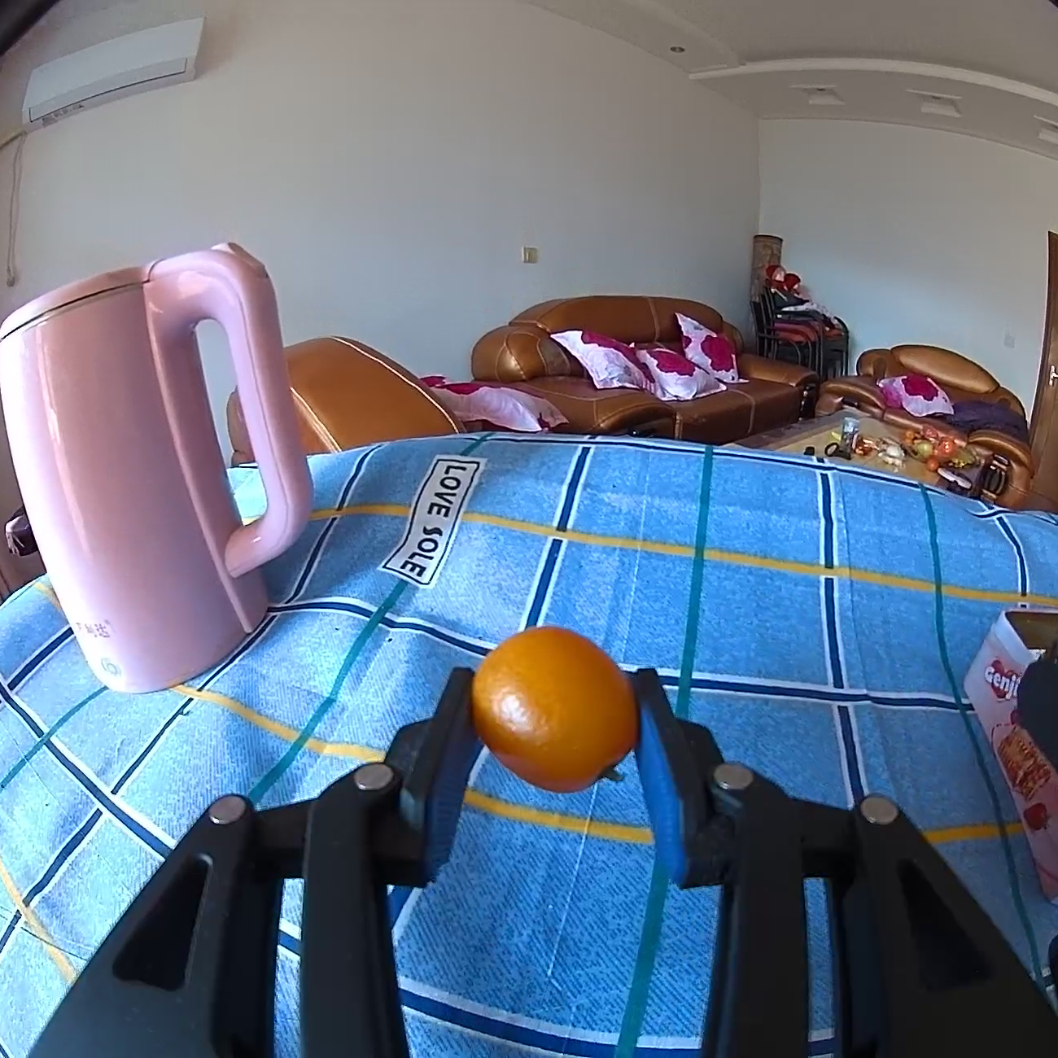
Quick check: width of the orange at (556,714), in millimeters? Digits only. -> 32
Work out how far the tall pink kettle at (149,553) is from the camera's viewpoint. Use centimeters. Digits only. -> 18
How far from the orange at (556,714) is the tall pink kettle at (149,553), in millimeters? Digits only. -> 220
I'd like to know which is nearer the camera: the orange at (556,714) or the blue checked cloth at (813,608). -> orange
